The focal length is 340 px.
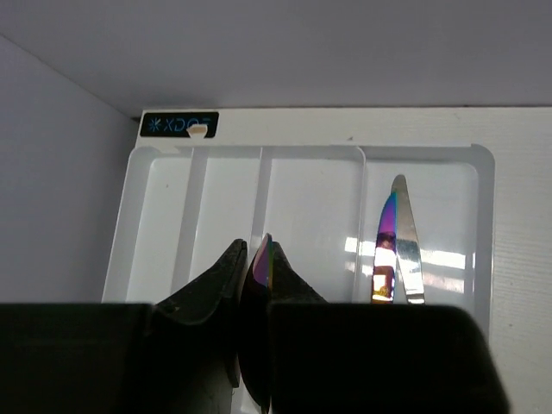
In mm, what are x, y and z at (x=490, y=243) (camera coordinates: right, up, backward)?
(183, -28, -278)

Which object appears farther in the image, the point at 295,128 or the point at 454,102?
the point at 295,128

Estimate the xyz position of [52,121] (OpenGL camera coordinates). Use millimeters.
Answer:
(-240, 98, -369)

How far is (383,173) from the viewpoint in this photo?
330 millimetres

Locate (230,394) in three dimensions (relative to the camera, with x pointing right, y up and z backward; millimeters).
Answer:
(-9, -44, -81)

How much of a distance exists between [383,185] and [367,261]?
7.5 centimetres

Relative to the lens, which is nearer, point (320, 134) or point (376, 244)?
point (376, 244)

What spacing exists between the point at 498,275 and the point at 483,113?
14.9 centimetres

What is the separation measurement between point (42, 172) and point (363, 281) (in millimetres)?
354

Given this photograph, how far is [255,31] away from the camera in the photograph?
0.856ft

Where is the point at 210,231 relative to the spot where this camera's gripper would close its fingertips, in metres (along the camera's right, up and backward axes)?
(-0.060, -0.007, -0.226)

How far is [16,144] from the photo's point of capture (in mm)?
337

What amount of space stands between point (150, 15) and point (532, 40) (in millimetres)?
275

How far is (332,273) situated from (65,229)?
310mm

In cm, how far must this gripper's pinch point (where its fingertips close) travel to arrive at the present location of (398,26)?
19.2

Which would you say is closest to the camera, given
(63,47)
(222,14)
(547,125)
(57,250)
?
(222,14)

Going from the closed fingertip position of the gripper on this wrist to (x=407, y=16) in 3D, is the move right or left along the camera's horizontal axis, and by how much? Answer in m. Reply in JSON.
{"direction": "right", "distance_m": 0.098}

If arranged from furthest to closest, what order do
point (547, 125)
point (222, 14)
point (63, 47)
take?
point (63, 47), point (547, 125), point (222, 14)

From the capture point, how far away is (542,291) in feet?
0.898

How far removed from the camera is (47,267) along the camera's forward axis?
0.376m

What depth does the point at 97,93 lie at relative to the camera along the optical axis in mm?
412

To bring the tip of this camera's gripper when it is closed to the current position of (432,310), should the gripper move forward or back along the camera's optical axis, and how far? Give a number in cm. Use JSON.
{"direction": "back", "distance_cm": 11.5}

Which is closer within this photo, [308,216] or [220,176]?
[308,216]

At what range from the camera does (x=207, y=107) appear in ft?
1.347

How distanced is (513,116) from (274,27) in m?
0.231

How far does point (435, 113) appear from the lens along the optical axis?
32.7cm

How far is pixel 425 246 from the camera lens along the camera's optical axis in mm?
306
